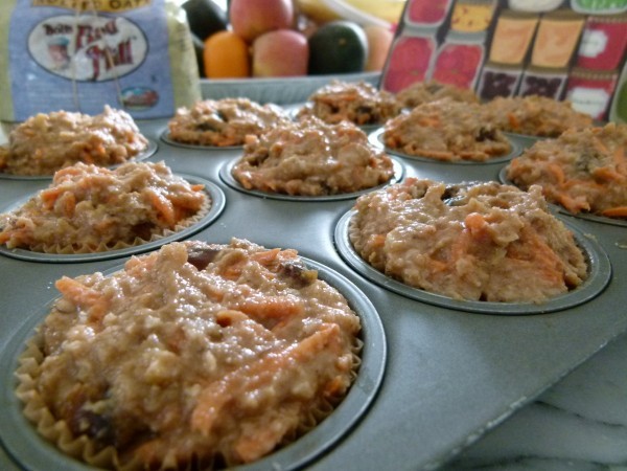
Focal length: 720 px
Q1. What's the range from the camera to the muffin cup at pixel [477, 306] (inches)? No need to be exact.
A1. Somewhere near 7 in.

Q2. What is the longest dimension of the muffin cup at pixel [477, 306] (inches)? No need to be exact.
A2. Estimated 3 in.

